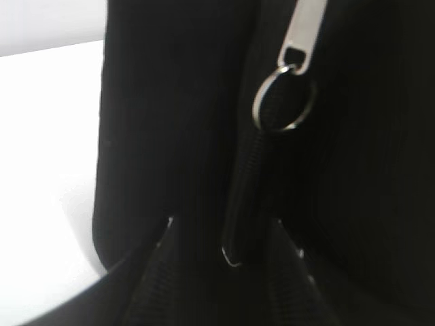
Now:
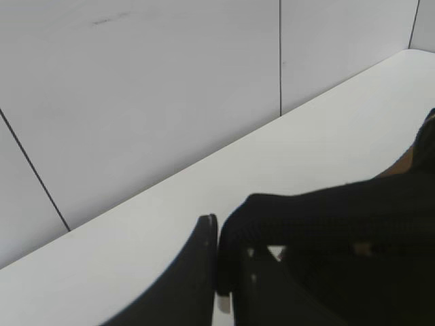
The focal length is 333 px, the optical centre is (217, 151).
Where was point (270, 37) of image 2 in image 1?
out of view
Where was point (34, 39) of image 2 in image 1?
out of view
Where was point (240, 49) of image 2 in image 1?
out of view
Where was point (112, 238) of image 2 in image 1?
out of view
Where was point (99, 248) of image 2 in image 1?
out of view
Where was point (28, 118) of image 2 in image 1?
out of view
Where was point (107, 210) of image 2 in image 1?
out of view
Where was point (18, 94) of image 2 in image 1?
out of view
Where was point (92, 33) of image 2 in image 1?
out of view
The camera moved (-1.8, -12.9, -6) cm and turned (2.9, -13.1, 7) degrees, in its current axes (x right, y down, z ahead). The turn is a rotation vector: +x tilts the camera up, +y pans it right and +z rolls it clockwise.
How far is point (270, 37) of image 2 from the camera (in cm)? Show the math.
Match in image 1: out of view, so can't triangulate
Depth ~ 48.1 cm
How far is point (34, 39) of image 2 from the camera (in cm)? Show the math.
Match in image 1: out of view, so can't triangulate
Depth ~ 31.1 cm
